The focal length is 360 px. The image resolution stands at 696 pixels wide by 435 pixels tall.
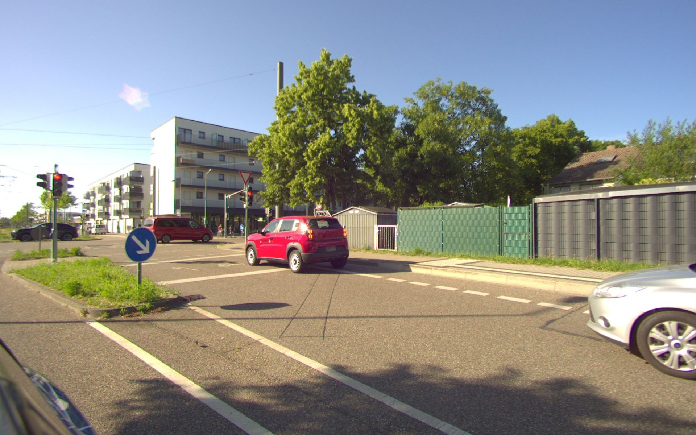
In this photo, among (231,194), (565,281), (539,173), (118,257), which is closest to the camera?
(565,281)

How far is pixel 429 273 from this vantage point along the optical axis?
9310 millimetres

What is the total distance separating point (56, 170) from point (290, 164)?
10.3 meters

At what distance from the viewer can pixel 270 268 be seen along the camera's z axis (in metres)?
10.7

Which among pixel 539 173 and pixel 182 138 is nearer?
pixel 539 173

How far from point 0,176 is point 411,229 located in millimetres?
38348

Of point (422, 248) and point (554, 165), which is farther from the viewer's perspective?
point (554, 165)

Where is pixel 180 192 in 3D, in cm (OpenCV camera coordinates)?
(-2276, -324, 5089)

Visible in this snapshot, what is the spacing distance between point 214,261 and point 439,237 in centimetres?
815

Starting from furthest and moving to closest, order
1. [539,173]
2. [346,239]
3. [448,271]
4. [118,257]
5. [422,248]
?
[539,173] → [118,257] → [422,248] → [346,239] → [448,271]

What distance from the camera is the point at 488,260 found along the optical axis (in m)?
10.3

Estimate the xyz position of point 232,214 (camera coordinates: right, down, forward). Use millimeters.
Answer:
(-16567, -280, 54675)

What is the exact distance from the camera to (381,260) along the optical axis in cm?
1114

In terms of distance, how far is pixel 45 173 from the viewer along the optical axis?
12773mm

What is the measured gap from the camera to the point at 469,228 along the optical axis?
12.4 metres

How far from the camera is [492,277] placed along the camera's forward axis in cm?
830

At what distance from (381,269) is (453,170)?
1764cm

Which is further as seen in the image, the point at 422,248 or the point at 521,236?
the point at 422,248

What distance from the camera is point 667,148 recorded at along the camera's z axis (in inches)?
738

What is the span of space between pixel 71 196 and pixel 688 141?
7821 cm

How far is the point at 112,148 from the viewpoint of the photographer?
22536 millimetres

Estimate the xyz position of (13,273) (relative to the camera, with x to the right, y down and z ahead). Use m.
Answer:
(-8.58, 1.44, 9.43)

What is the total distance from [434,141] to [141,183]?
6304cm
